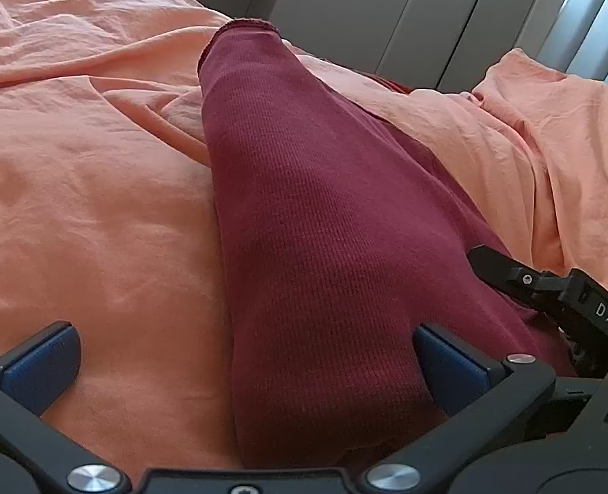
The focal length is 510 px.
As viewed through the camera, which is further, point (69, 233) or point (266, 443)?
point (69, 233)

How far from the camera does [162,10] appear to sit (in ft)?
1.71

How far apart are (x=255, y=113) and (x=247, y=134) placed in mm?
14

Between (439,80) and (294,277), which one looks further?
(439,80)

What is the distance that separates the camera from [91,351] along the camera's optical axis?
14.3cm

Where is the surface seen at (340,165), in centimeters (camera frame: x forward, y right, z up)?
(18.1, 1.3, 2.9)

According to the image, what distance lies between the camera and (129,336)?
153 mm

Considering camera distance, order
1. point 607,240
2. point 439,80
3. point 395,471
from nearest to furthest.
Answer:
point 395,471
point 607,240
point 439,80

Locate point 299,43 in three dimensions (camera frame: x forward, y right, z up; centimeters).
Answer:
(175.3, -0.6, 73.5)

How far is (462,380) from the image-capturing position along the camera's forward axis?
111 millimetres

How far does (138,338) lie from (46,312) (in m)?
0.03

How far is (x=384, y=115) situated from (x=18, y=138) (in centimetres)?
35.4

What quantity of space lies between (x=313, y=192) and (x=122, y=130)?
148 mm

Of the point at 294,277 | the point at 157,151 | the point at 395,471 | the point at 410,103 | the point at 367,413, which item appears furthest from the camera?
the point at 410,103

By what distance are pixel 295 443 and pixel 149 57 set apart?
388 mm

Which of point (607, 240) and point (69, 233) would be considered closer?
point (69, 233)

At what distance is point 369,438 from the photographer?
0.405ft

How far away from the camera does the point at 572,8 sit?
4.260ft

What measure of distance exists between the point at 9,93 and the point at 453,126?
0.40 metres

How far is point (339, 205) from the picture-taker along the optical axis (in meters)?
0.16

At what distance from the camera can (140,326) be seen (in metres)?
0.16

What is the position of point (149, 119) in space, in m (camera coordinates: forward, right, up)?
(0.282, -0.090, 0.074)

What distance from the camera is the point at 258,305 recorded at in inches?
5.65
